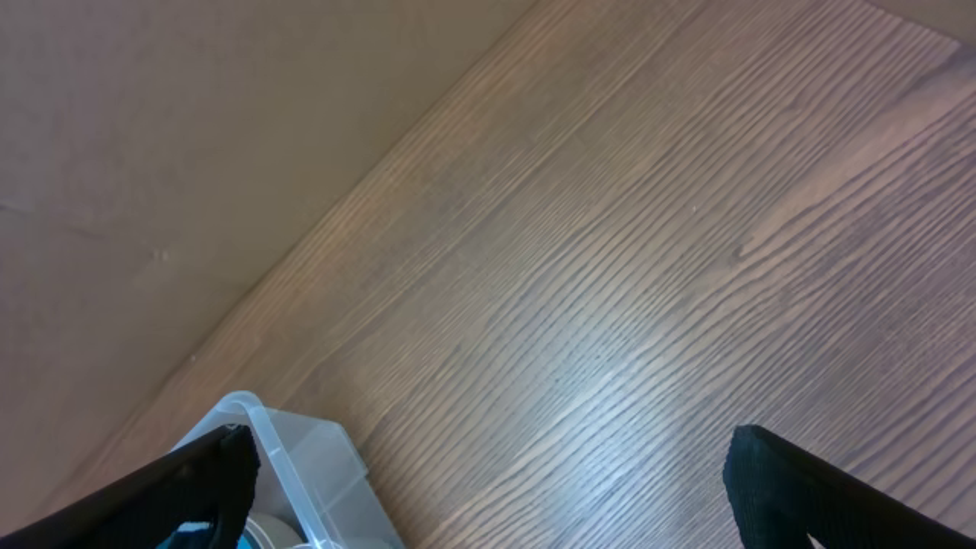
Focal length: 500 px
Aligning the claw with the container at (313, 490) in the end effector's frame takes 13.6 centimeters left and 24.6 centimeters down.
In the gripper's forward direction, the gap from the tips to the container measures 20.9 centimeters.
